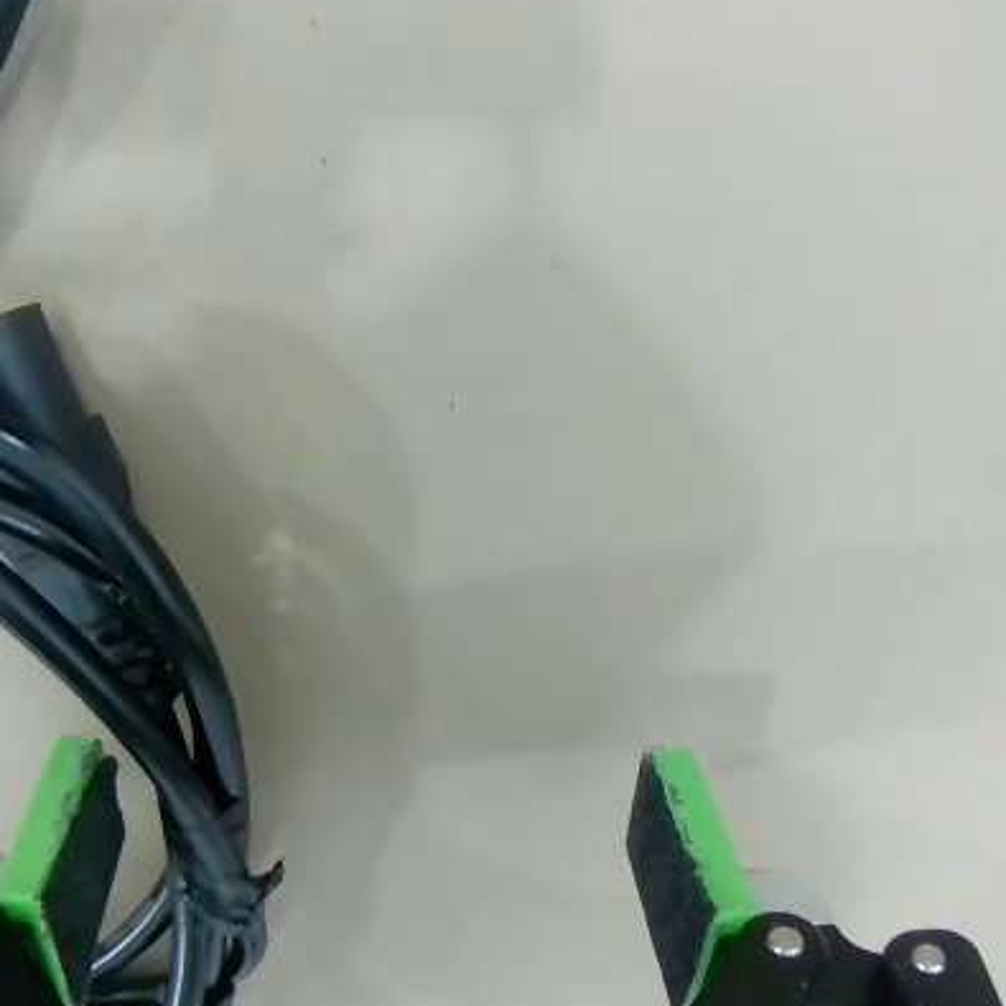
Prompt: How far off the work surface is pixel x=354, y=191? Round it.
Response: 0.00 m

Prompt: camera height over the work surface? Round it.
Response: 0.14 m

